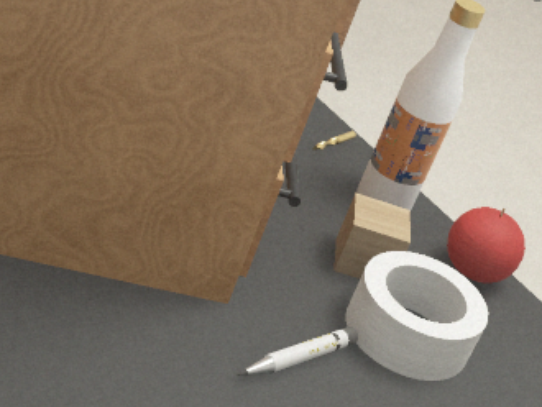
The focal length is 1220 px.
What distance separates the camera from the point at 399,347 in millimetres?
1028

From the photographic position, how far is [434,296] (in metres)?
1.106

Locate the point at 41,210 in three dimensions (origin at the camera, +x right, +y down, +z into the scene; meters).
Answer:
(-0.182, 0.006, 0.982)

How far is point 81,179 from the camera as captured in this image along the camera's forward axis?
96.7 cm

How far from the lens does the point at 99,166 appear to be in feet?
3.151

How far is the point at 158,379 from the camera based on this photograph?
0.944 m

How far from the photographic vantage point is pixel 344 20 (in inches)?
36.21

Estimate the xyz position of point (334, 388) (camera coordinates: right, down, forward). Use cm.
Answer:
(5.1, 15.0, 100.0)

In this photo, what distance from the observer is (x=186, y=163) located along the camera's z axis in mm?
962

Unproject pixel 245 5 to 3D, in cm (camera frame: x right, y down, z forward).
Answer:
(-1.9, -14.4, 88.6)

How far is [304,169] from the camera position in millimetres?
1263

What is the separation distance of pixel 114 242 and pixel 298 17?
0.817 ft

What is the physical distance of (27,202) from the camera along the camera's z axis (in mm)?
977
